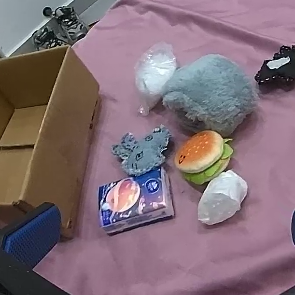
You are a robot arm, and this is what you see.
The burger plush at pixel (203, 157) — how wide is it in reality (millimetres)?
51

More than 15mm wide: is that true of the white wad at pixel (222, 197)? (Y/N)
Y.

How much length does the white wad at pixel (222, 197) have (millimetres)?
50

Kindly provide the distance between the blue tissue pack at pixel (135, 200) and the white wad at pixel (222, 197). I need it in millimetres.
89

